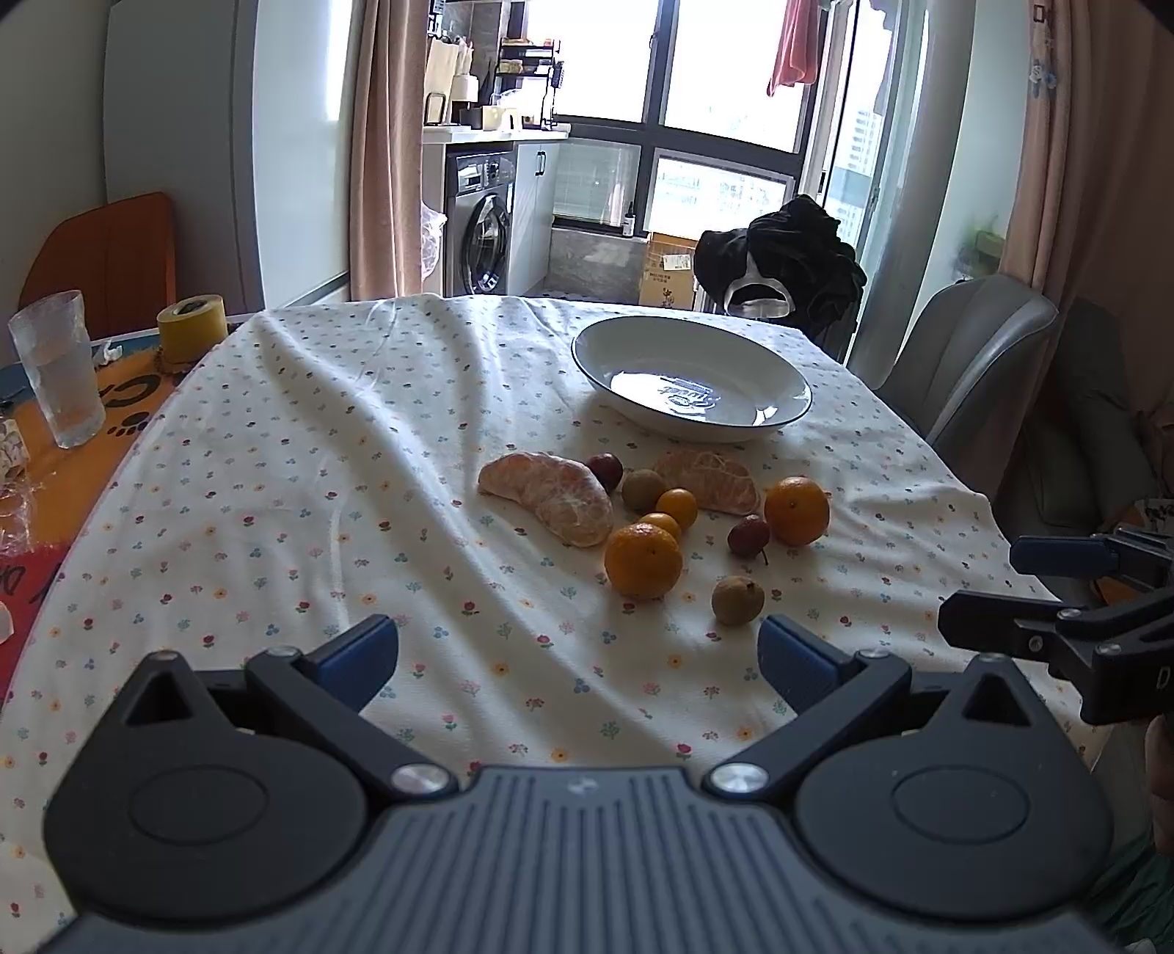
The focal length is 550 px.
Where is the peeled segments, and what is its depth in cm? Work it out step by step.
Pixel: (551, 496)
Endpoints: (535, 517), (570, 460)
Span in the image = sqrt((570 - 535)^2 + (517 - 460)^2) = 67 px
Physical span ≈ 4.3 cm
Distance = focal length * physical span / span in the image = 550 * 4.3 / 67 = 35.3 cm
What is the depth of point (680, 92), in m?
2.23
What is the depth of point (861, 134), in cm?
167.5
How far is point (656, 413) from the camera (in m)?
0.38
